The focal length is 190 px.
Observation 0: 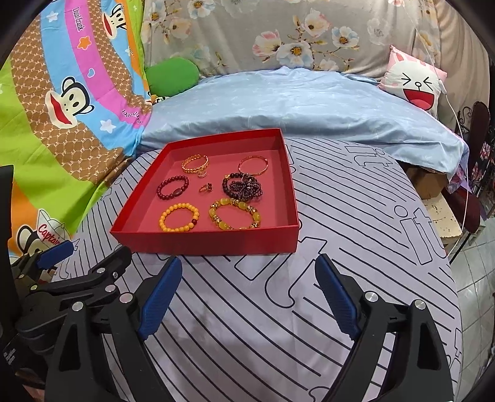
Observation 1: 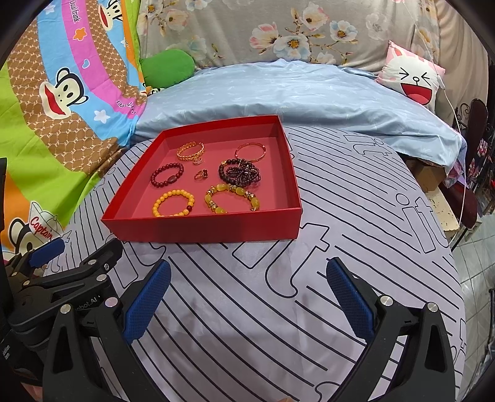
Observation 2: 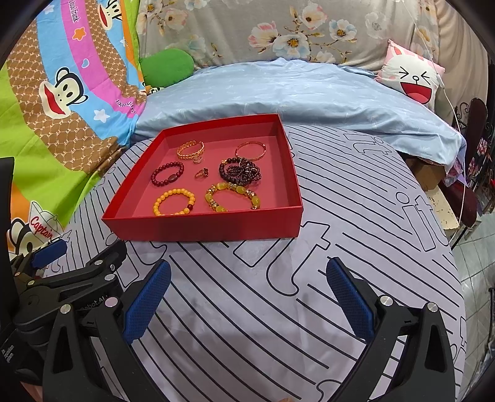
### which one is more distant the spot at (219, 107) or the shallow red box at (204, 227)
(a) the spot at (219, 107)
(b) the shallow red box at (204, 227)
(a) the spot at (219, 107)

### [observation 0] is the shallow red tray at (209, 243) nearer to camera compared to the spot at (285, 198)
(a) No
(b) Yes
(b) Yes

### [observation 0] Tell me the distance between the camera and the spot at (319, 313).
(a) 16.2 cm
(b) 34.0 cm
(a) 16.2 cm

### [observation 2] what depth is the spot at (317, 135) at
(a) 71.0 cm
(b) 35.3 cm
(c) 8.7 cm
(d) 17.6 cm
(b) 35.3 cm

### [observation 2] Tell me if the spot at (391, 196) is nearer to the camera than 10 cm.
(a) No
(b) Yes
(a) No

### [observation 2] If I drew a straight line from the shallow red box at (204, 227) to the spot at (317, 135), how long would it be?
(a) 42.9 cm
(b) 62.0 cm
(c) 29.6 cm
(c) 29.6 cm

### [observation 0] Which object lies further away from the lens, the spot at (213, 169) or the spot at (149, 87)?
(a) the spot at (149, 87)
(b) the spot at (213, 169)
(a) the spot at (149, 87)

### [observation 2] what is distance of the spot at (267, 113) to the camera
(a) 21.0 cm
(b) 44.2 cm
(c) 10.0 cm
(b) 44.2 cm

